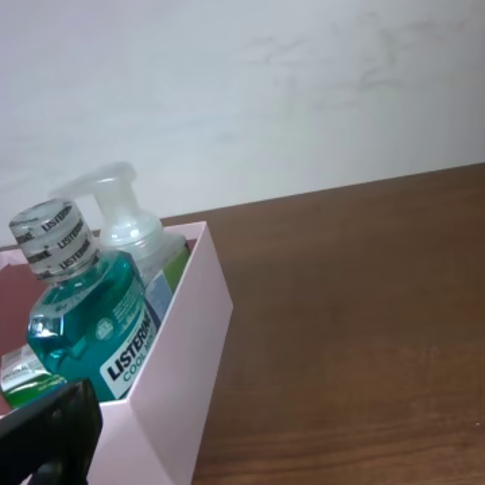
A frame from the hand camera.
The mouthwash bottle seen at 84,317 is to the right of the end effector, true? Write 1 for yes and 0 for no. 0
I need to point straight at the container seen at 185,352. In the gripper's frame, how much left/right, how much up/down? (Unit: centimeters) left: 8.3 cm, then down: 11.7 cm
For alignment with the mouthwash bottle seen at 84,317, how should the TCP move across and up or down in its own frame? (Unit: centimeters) left: 11.3 cm, then down: 5.4 cm
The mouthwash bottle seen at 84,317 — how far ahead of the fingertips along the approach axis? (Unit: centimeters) ~11.0 cm
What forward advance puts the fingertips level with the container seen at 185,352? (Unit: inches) ~6.4 in
